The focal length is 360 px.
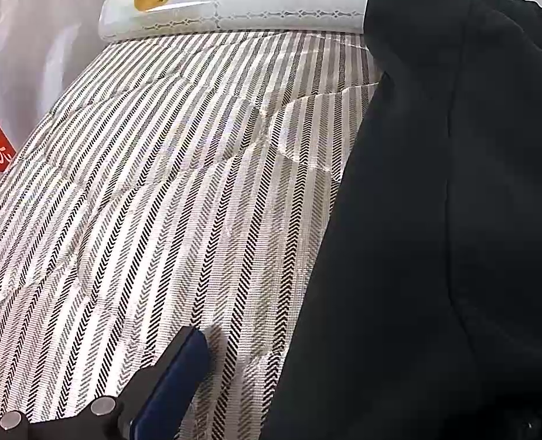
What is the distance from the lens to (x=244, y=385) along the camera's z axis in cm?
10.7

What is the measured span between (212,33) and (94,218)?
19.5cm

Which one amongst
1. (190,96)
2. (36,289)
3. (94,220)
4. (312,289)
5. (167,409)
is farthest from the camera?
(190,96)

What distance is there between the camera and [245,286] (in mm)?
130

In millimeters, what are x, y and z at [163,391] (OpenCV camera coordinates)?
(-29, 42, 81)

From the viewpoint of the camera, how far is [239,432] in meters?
0.10

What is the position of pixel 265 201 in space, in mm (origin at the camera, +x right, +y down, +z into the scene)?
(-3, -8, 155)

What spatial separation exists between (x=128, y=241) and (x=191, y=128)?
0.249 feet

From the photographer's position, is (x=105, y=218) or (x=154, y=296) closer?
(x=154, y=296)

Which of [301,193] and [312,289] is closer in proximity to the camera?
[312,289]

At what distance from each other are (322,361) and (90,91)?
24.3 centimetres

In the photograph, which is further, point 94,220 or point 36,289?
point 94,220

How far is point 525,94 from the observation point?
0.413 feet

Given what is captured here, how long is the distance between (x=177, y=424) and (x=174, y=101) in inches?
7.13

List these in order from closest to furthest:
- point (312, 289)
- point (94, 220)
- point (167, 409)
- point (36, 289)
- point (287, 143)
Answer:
point (167, 409) → point (312, 289) → point (36, 289) → point (94, 220) → point (287, 143)

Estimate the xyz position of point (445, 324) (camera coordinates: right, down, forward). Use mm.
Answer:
(51, 31, 95)

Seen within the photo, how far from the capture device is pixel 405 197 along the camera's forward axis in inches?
4.73

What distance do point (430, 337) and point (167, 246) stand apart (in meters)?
0.10

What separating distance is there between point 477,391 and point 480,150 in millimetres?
94

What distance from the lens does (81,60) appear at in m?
0.29

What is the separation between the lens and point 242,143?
0.18 meters

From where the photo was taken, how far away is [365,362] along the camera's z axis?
92mm

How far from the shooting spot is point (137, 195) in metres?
0.16
